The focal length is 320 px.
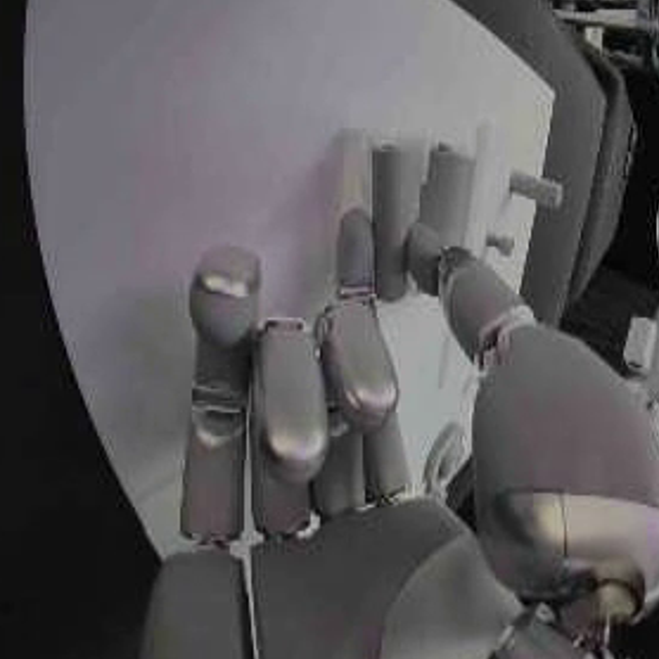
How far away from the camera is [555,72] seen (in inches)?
8.80

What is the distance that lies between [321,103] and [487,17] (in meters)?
0.13

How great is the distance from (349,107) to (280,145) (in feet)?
0.11

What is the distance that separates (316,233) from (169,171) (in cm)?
6.2

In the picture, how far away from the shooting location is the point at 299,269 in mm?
134

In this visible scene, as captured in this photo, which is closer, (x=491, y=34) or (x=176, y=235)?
(x=176, y=235)

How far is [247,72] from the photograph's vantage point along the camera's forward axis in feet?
0.30

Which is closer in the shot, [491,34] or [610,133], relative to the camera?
[491,34]

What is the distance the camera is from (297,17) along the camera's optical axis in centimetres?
9.3

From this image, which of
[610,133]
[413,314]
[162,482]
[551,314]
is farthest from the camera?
[610,133]

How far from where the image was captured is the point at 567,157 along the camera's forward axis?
313 millimetres

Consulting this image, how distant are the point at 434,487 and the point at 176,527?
0.24 meters

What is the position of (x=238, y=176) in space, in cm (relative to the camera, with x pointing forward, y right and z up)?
(10.5, -3.3, 4.1)

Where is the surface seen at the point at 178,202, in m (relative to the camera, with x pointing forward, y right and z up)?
(0.097, -0.050, 0.032)

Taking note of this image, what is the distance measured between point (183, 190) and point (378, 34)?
0.09m

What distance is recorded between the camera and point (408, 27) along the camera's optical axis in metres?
0.12

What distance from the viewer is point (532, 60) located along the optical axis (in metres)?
0.19

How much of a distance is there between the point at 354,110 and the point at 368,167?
0.068 feet

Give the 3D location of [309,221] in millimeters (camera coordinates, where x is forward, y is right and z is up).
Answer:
(129, -9, 35)

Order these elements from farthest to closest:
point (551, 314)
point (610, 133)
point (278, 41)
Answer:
point (610, 133) > point (551, 314) > point (278, 41)

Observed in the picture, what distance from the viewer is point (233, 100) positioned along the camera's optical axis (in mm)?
94

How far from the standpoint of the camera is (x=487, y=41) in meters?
0.15

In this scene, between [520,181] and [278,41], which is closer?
[278,41]
